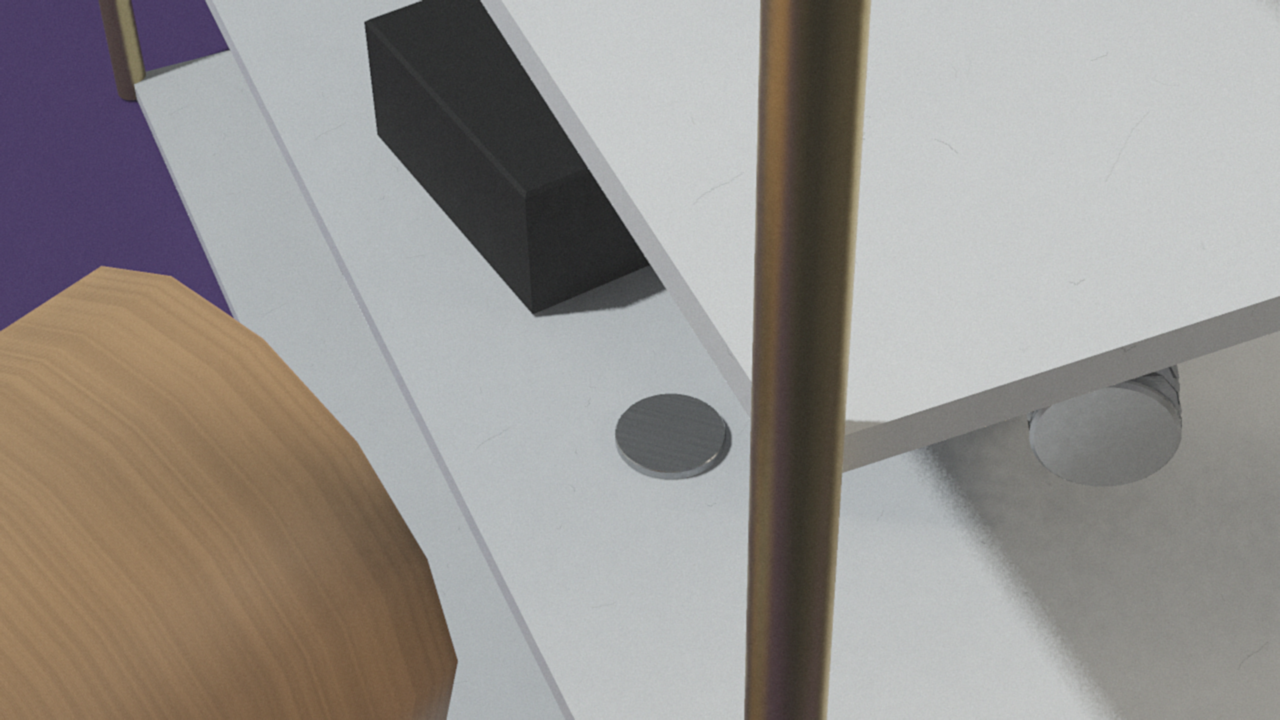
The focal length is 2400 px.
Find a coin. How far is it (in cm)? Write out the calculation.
Location: (670, 436)
Edge pixels: (615, 436), (725, 436)
Size in pixels = 725 − 615 = 110 px
Physical size ≈ 2.0 cm
Depth = focal length × physical size ÷ size in pixels = 2400 × 2.0 ÷ 110 = 43.6 cm
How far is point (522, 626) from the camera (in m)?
0.409
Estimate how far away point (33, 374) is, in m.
0.247
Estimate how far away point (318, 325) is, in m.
0.656
